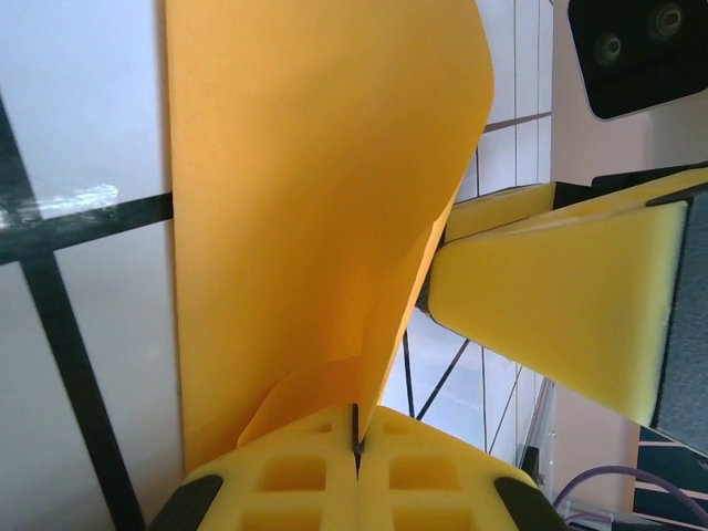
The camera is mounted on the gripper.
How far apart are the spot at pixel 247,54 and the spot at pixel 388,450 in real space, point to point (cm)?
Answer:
about 7.2 centimeters
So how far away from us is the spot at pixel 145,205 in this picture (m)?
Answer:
about 0.065 meters
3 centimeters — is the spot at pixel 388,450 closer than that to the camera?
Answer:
no
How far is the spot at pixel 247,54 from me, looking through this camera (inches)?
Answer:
about 3.1 inches
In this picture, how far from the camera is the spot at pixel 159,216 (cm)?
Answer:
about 6.8 centimeters
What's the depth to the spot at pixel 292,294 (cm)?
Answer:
about 9.4 centimeters
